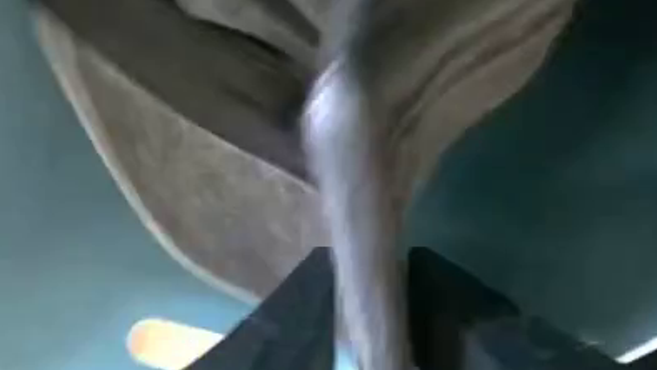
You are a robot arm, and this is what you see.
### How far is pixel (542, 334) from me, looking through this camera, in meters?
approximately 0.069 meters

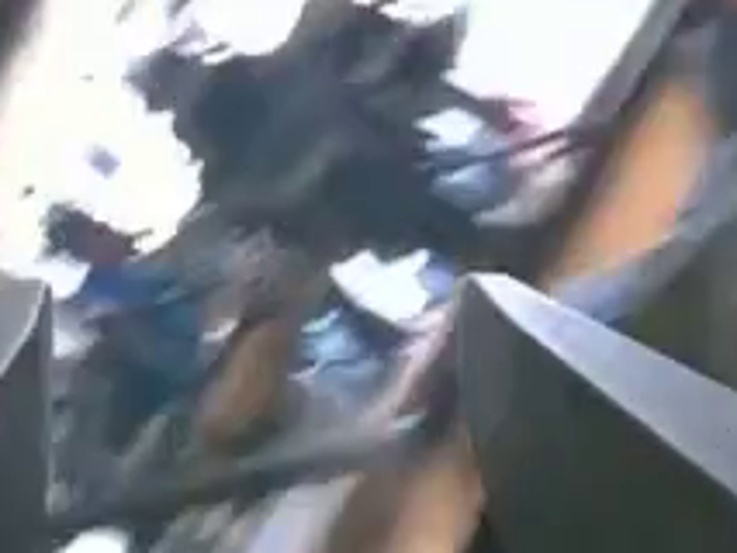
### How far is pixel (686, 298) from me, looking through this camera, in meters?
approximately 0.413 meters

